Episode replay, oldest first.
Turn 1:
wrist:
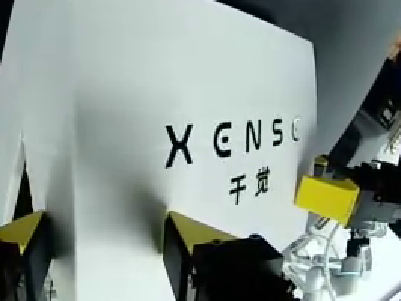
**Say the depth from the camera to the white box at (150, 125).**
about 12.0 cm

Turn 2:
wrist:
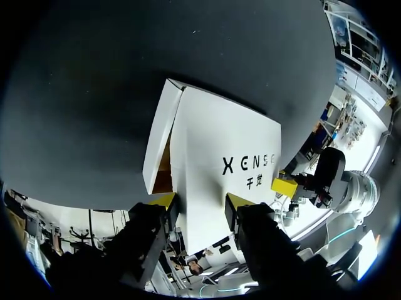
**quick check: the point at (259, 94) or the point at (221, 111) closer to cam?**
the point at (221, 111)

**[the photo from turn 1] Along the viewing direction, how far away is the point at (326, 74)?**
about 38.3 cm

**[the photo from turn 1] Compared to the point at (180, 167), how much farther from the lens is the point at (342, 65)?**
about 26.8 cm

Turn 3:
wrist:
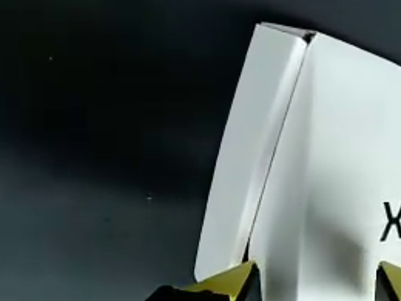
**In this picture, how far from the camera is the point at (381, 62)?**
about 10.1 cm

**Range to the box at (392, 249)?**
about 10.7 cm

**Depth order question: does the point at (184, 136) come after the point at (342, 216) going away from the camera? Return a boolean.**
true

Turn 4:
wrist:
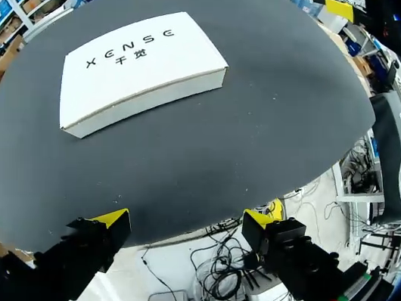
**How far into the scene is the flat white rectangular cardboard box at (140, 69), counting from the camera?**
about 14.3 cm

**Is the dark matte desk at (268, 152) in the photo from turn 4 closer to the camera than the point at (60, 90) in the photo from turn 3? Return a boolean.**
false

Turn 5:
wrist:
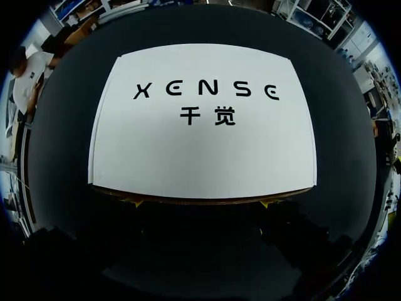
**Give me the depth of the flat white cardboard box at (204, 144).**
about 7.9 cm

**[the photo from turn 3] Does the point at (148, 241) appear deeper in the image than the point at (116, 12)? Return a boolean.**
true

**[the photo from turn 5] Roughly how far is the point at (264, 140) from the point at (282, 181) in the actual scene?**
about 3.0 cm

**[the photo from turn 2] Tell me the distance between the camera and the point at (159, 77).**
about 11.4 cm

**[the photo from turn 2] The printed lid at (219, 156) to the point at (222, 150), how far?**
about 0.7 cm

